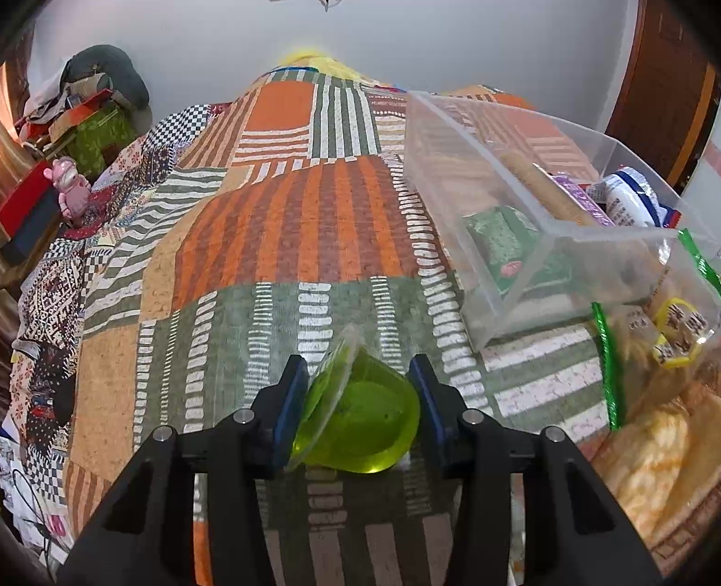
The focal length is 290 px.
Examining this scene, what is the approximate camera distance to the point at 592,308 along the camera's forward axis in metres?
0.121

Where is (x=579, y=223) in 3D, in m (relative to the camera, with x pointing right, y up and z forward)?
(0.133, 0.042, 0.132)

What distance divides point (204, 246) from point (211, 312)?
6.7cm

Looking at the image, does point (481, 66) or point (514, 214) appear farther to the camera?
point (481, 66)

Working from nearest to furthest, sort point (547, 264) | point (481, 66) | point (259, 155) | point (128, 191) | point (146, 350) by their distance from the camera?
point (547, 264) → point (146, 350) → point (259, 155) → point (128, 191) → point (481, 66)

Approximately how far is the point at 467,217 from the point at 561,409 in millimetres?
104

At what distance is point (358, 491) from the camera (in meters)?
0.097

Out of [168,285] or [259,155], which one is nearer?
[168,285]

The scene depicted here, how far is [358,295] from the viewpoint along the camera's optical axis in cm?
15.2

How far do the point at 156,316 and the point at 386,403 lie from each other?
0.172 metres

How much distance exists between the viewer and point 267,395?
84 mm

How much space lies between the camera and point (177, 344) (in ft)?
0.472

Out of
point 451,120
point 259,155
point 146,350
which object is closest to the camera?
point 451,120

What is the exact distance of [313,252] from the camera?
0.166 meters

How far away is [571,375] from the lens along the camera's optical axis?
0.108m

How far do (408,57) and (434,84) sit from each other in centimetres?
21.7

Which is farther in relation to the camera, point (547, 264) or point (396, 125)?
point (396, 125)

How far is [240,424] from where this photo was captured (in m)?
0.068

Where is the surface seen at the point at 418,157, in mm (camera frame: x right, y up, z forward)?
(39, 92, 176)

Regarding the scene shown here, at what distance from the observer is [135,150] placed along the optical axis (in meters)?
0.610

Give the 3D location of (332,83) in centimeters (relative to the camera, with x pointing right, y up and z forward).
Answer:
(-6.1, 46.3, 50.1)

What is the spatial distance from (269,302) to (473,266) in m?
0.104
